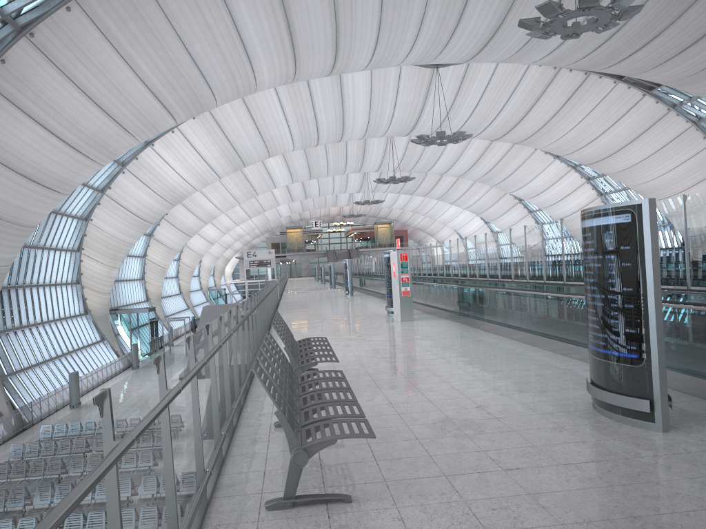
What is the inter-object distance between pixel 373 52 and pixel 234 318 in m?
24.1

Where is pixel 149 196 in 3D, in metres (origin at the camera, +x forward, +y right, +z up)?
(43.12, -14.32, 4.79)

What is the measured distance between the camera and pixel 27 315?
34.6m

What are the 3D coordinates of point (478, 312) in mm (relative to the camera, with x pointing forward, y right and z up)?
(13287, 2719, -1041)

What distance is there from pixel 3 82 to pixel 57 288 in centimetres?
2025

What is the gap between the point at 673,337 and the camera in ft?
21.2

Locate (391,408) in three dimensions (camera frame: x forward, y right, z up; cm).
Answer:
(624, 39, -147)

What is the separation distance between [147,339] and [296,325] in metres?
36.4

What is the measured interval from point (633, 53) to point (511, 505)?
32.0m

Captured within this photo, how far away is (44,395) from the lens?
30.1 metres

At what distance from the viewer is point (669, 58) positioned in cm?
3053

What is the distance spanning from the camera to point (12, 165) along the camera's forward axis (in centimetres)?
2454

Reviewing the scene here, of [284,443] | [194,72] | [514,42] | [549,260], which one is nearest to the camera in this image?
[284,443]

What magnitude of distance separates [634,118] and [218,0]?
32.9m

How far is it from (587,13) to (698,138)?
30.0 meters

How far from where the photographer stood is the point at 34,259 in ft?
114

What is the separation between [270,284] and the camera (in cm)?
2057

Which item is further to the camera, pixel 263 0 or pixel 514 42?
pixel 514 42

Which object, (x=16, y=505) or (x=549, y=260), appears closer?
(x=16, y=505)

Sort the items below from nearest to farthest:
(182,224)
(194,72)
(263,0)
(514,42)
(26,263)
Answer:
(263,0)
(194,72)
(514,42)
(26,263)
(182,224)

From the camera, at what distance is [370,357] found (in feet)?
32.1

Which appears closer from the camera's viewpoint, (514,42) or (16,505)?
(16,505)

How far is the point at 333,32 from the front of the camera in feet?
86.4
